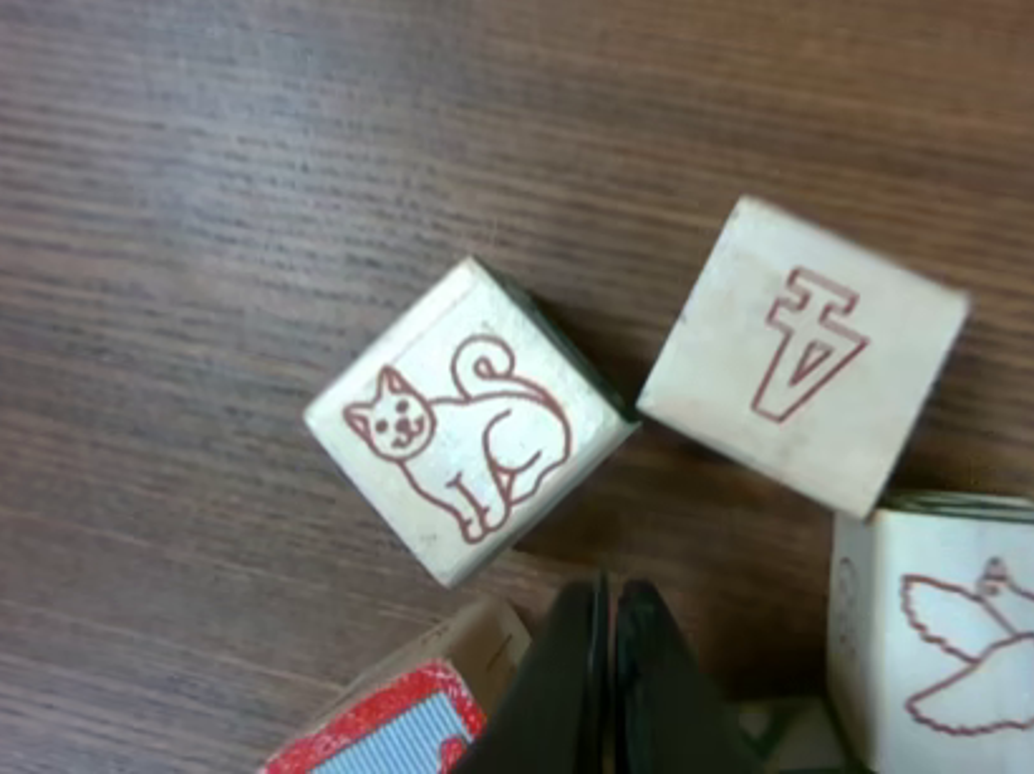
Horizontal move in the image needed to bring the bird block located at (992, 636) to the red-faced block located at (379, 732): left.
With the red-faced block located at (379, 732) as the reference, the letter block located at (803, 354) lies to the right in the picture.
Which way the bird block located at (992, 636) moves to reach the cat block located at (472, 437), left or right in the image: left.
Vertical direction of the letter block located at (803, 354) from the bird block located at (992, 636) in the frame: up
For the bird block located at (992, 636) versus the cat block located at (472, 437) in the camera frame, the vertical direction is down.
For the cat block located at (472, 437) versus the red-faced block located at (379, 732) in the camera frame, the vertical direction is up.
